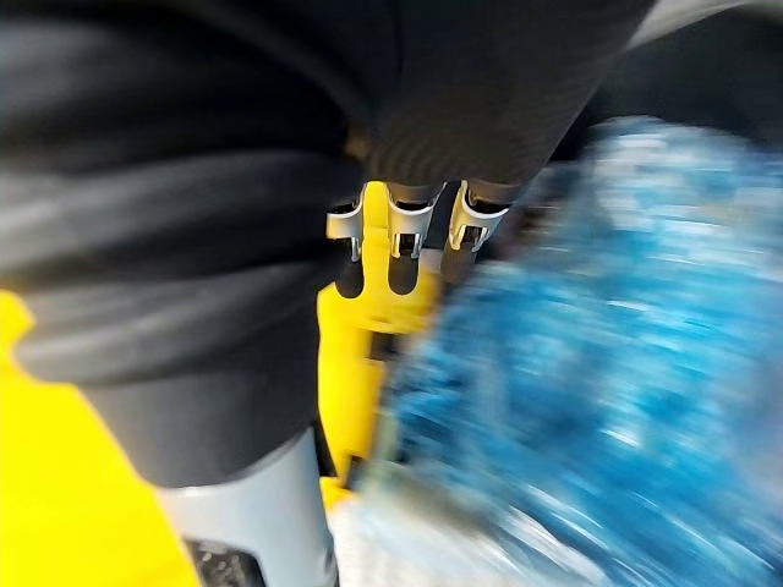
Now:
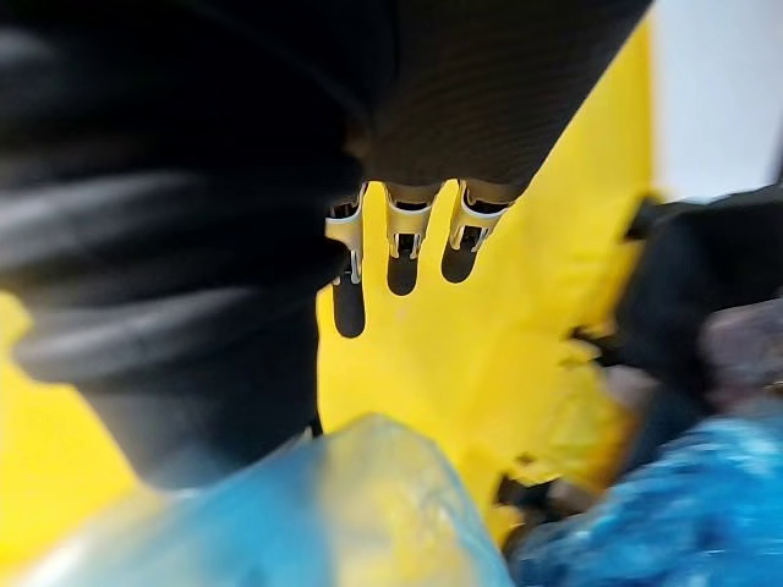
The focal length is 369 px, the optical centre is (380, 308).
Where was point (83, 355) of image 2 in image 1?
on the gripper
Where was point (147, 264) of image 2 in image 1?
on the gripper
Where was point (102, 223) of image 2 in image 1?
on the gripper
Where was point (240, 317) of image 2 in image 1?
on the gripper
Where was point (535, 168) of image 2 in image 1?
on the gripper
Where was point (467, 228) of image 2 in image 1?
on the gripper
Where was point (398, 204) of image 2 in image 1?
on the gripper
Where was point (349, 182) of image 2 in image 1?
on the gripper
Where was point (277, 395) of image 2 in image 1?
on the gripper
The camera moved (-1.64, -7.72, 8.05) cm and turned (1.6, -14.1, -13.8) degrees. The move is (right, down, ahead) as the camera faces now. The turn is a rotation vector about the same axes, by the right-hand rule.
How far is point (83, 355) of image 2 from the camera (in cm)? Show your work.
In image 1: it moves with the camera, so can't triangulate
Estimated depth ≈ 5.5 cm
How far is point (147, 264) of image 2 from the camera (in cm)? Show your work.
In image 1: it moves with the camera, so can't triangulate
Estimated depth ≈ 5.2 cm
